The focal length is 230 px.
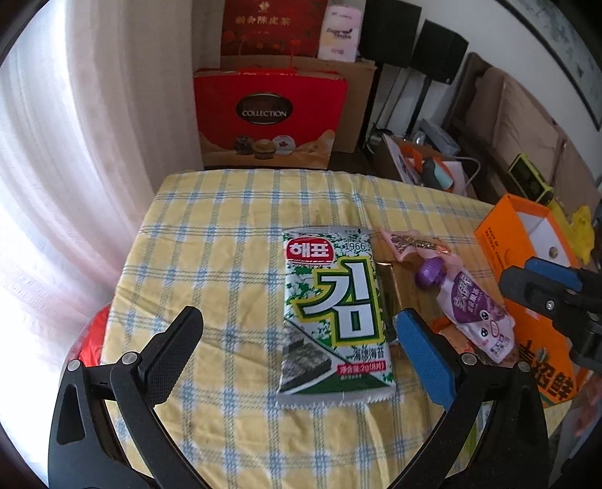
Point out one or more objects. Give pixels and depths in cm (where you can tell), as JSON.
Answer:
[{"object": "green-and-white foil seaweed packet", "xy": [333, 320], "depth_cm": 15.2}, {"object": "purple-capped white jelly pouch", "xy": [476, 305], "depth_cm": 15.8}, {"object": "orange cardboard box", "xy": [502, 237]}]

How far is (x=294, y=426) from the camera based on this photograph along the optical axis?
118mm

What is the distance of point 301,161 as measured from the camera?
0.54m

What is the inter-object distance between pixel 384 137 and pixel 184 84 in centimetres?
52.7

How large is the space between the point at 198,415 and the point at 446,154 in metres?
0.98

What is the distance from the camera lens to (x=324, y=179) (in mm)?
255

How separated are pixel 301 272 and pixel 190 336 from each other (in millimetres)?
100

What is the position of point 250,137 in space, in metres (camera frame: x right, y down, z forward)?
(-0.107, -0.237, 0.476)

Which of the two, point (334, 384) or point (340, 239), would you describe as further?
point (340, 239)

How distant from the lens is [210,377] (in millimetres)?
132

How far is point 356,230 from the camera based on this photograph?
8.15 inches

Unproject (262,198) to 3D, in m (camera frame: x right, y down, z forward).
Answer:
(-0.036, -0.047, 0.233)

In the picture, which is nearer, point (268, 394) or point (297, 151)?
point (268, 394)

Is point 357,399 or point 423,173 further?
point 423,173

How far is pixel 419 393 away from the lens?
13.3 cm

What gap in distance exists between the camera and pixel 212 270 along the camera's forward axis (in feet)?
0.59

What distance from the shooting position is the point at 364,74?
43.2 centimetres

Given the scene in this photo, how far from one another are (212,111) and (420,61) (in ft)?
2.37
